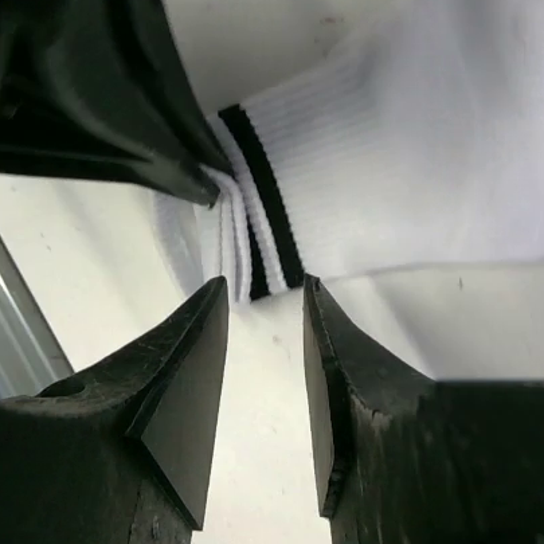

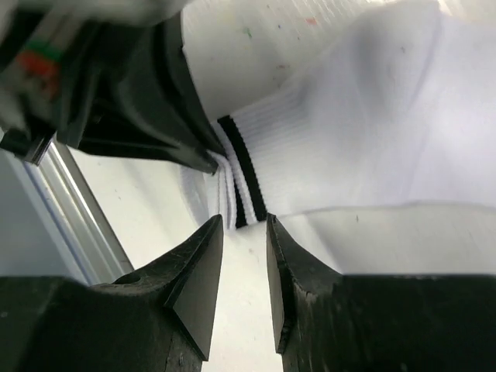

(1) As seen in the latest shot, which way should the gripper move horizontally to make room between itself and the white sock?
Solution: left
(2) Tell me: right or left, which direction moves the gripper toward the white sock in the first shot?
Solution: right
